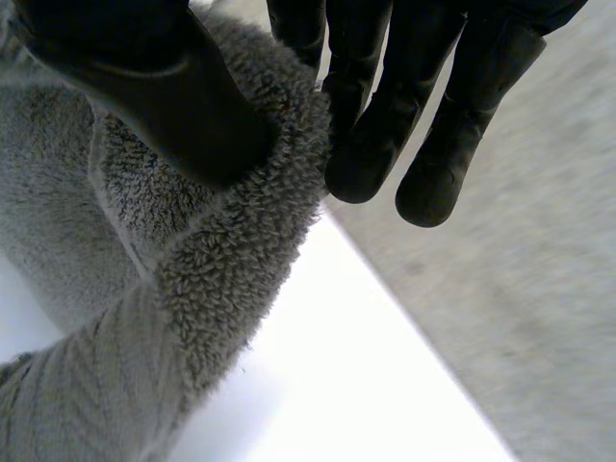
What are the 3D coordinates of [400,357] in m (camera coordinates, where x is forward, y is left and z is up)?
(0.619, -0.157, -0.213)

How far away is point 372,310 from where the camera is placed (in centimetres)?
65.6

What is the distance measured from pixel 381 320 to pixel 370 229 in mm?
178

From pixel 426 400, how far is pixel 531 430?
18.6 cm

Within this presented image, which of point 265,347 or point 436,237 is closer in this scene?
point 265,347

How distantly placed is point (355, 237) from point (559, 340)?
374 mm

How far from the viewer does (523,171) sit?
57.2 centimetres

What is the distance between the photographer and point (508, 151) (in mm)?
581

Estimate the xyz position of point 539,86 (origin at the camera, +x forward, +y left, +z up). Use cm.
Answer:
(54.6, -34.1, 20.6)

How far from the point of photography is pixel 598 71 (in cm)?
50.6

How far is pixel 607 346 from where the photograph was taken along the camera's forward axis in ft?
1.76

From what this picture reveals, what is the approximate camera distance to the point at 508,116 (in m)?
0.57

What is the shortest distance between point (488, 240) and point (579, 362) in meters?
0.22

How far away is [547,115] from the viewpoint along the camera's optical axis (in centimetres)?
54.5

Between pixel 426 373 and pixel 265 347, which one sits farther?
pixel 426 373

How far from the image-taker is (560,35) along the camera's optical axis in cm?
52.6

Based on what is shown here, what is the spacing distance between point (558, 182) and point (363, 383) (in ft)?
1.33

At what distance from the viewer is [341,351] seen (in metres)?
0.55

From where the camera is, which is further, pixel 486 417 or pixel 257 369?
pixel 486 417

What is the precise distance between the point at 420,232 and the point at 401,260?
6.4 centimetres

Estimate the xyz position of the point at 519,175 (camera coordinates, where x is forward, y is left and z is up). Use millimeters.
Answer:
(576, -328, 80)
